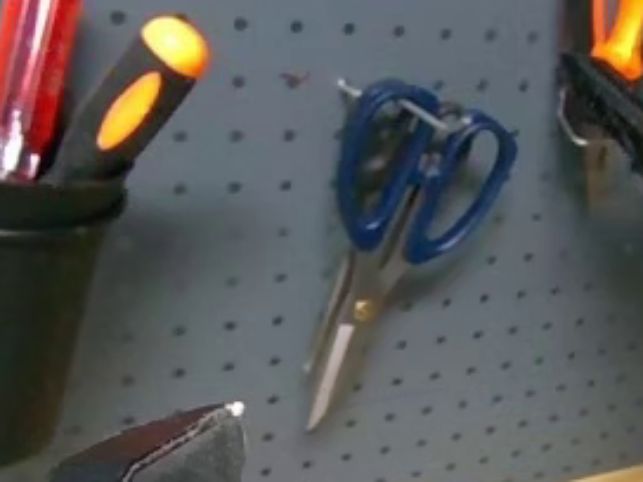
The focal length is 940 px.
How far is the spot at pixel (306,187) from me, looking through this camera? -> about 44 cm
need distance the spot at pixel (327,178) to the spot at pixel (379,334) -> about 10 cm
Depth estimate for the spot at pixel (379,334), please. -> about 49 cm
Camera distance of the spot at pixel (204,440)? -> about 10 cm
